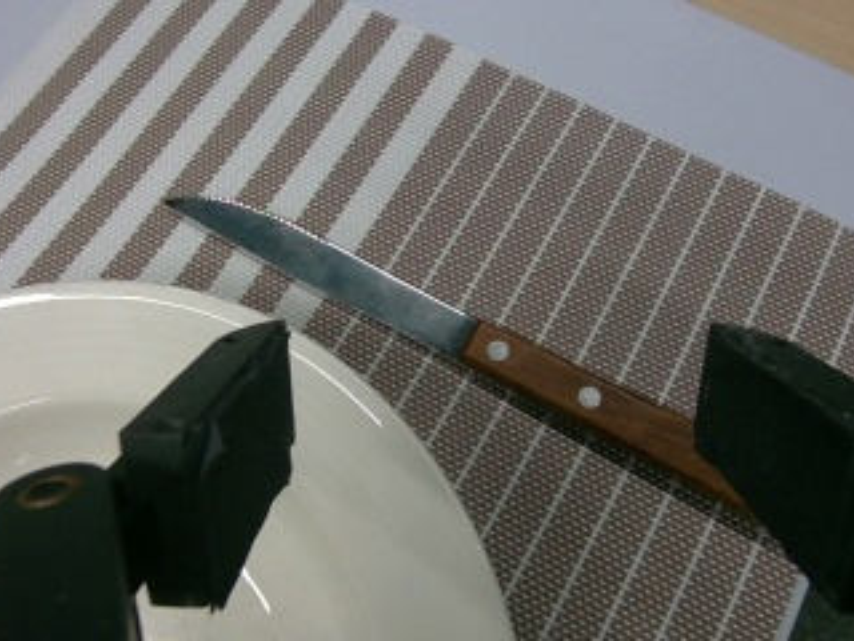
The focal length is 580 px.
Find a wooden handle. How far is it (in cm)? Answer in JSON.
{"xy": [511, 359], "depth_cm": 15.9}
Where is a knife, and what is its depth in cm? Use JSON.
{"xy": [639, 425], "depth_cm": 15.2}
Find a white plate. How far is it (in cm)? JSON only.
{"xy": [20, 375], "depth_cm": 14.5}
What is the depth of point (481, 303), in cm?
17.5
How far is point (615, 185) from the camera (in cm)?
18.5
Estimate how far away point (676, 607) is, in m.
0.15
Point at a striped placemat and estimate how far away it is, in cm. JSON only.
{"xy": [289, 105], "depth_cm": 20.0}
